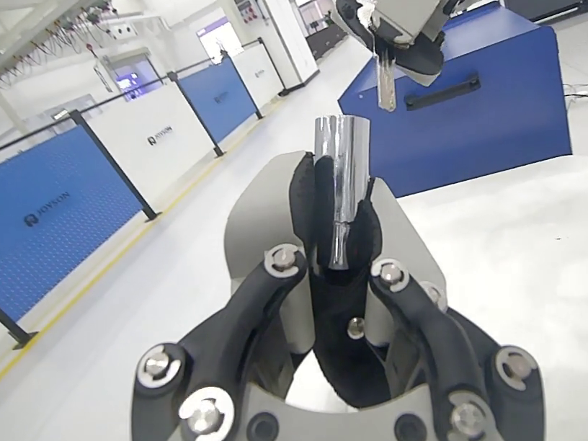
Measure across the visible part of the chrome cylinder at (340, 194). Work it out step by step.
Real size ≈ 5.1 cm
Edges: (339, 269), (342, 115)
Apparent size = √((342 - 339)² + (269 - 115)²) = 154 px
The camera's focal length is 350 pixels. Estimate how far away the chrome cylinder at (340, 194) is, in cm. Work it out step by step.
Depth = focal length · real size / apparent size = 350 · 5.1 / 154 = 11.6 cm
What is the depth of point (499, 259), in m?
0.464
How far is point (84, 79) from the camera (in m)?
4.806
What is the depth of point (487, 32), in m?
0.698
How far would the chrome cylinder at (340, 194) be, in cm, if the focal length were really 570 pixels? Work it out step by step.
Depth = focal length · real size / apparent size = 570 · 5.1 / 154 = 18.9 cm
